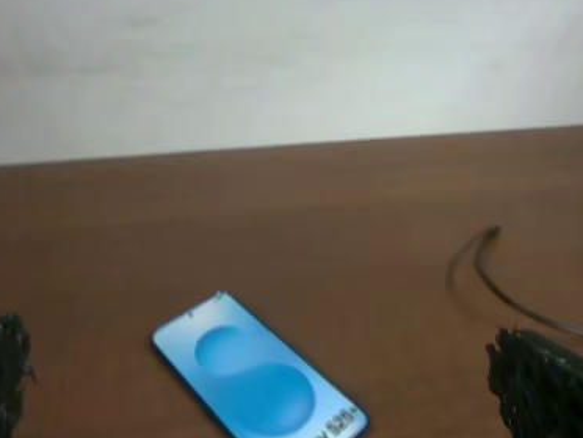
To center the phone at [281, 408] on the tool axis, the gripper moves 7 mm to the right and 213 mm down.
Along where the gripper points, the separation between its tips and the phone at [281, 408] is 159 mm.
